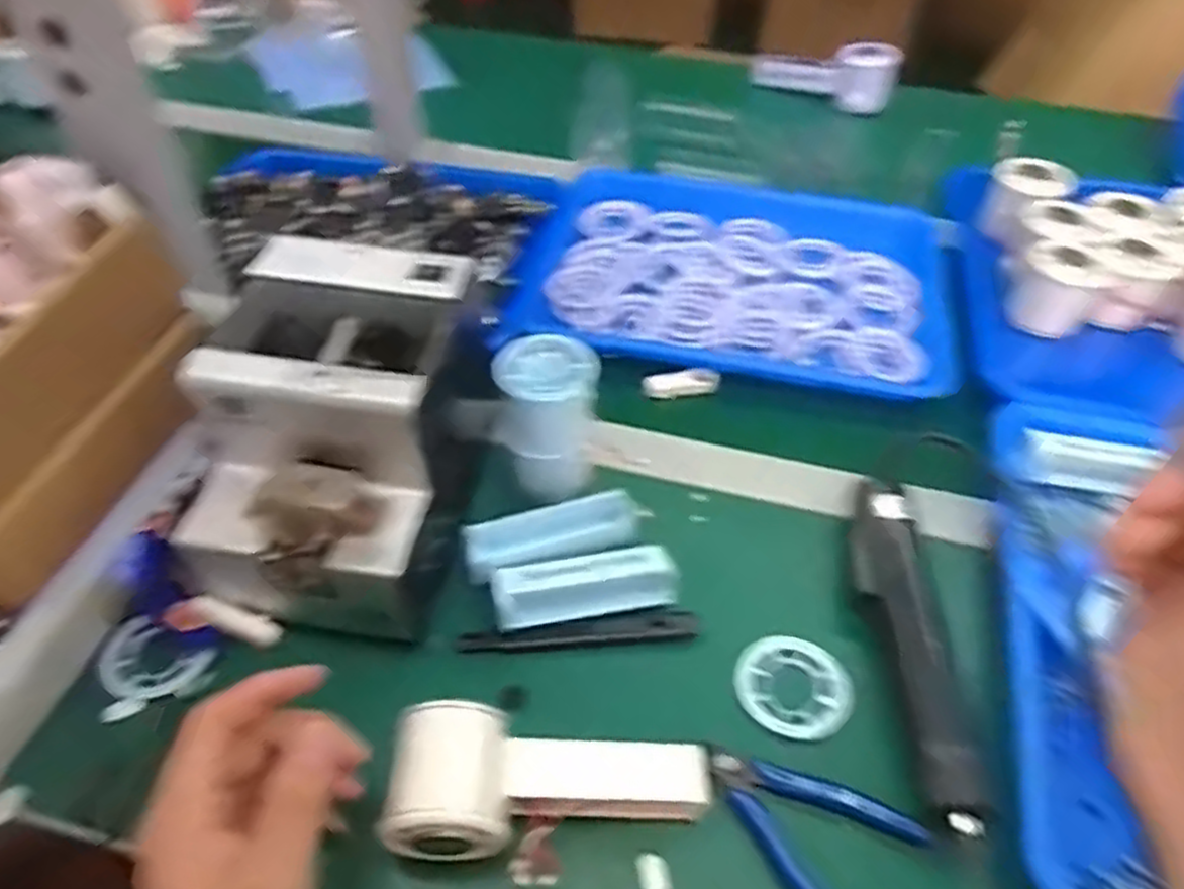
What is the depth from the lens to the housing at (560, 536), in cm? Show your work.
Opposite edges: (464, 557), (638, 514)
Actual span parallel to the image plane ≈ 11.0 cm
Span in pixels = √((638 - 464)² + (557 - 514)²) = 179 px
Focal length ≈ 800 px
Distance = focal length · actual span / span in pixels = 800 · 11.0 / 179 = 49.2 cm
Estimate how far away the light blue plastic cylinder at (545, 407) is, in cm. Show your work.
Opposite edges: (545, 333), (545, 502)
Actual span parallel to the image plane ≈ 10.8 cm
Span in pixels = 502 - 333 = 169 px
Distance = focal length · actual span / span in pixels = 800 · 10.8 / 169 = 51.1 cm
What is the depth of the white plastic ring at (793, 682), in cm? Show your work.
Opposite edges: (734, 688), (854, 689)
Actual span parallel to the image plane ≈ 6.8 cm
Span in pixels = √((854 - 734)² + (689 - 688)²) = 120 px
Distance = focal length · actual span / span in pixels = 800 · 6.8 / 120 = 45.3 cm
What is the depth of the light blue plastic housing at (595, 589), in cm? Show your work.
Opposite edges: (493, 602), (678, 571)
Actual span parallel to the image plane ≈ 11.1 cm
Span in pixels = √((678 - 493)² + (602 - 571)²) = 188 px
Distance = focal length · actual span / span in pixels = 800 · 11.1 / 188 = 47.2 cm
